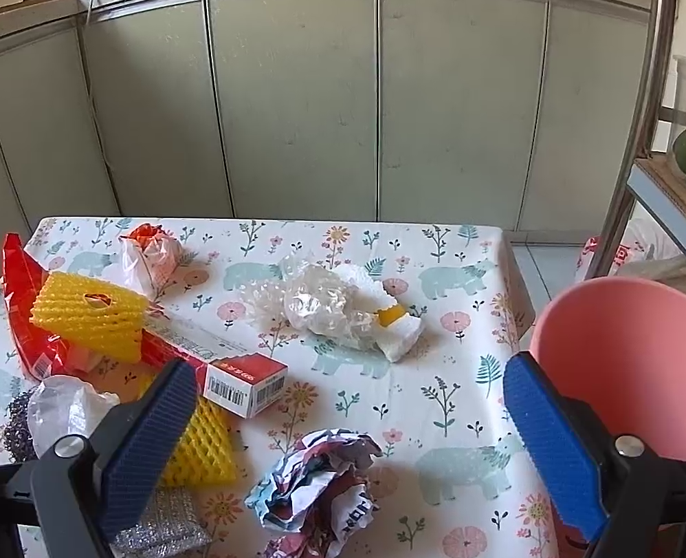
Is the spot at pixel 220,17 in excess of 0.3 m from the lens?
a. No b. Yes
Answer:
b
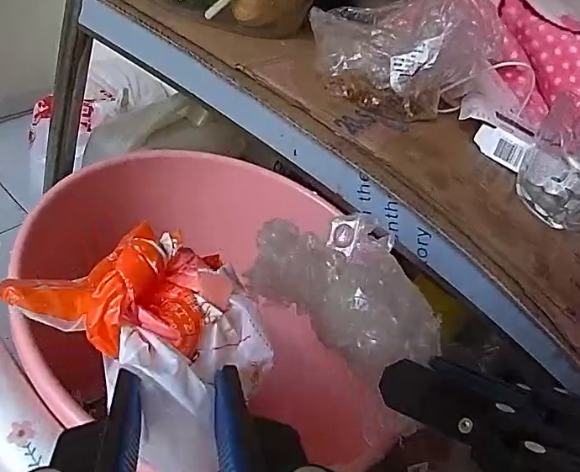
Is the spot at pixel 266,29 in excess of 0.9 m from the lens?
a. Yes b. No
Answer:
b
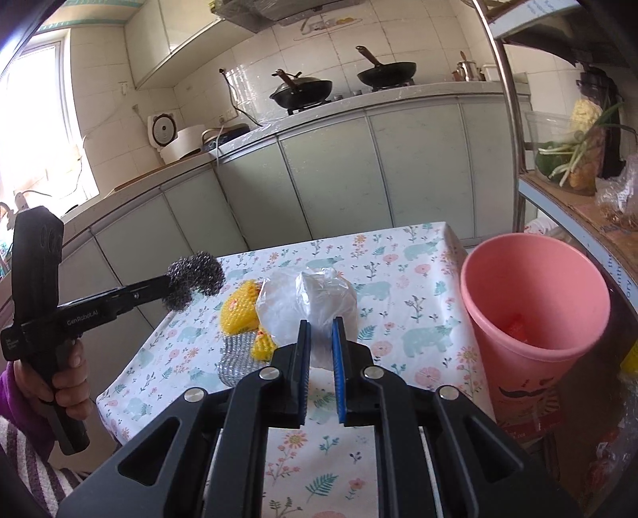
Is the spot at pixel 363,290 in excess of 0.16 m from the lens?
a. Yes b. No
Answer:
a
